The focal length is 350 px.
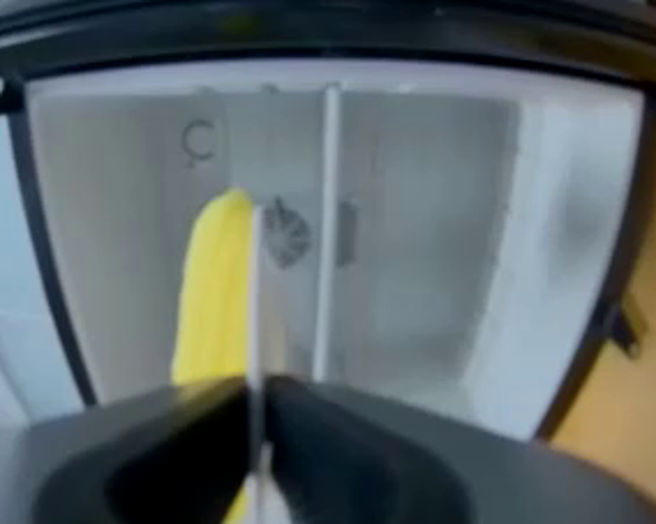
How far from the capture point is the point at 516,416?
34.8 cm

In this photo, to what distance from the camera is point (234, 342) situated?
0.500 ft

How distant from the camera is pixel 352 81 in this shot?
175 mm

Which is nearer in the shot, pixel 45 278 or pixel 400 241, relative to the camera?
pixel 45 278

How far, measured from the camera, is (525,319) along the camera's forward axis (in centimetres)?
34.3

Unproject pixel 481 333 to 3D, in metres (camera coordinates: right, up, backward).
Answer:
(0.187, -0.088, -0.420)

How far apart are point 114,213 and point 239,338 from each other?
19.0 cm

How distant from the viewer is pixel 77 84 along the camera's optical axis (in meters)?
0.149

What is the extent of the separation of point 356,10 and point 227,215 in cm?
10.3

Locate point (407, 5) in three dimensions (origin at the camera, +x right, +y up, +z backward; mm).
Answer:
(36, 100, -117)

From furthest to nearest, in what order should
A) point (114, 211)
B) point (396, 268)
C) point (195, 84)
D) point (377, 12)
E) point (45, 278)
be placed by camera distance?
point (396, 268) > point (114, 211) > point (45, 278) > point (195, 84) > point (377, 12)

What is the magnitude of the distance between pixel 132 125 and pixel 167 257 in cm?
16.6

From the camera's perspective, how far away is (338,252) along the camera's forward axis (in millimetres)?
435

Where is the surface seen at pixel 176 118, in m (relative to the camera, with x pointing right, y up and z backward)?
(-0.166, 0.159, -0.339)

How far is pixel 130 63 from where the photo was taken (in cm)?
14.9

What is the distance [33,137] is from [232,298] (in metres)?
0.167

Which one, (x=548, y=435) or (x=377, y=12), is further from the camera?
(x=548, y=435)

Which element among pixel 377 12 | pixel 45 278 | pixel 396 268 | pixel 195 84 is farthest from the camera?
pixel 396 268

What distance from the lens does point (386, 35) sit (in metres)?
0.131

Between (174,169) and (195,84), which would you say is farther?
(174,169)

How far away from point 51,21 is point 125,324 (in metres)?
0.261

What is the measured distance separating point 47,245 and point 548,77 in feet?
1.102

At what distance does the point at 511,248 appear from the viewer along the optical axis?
361 mm
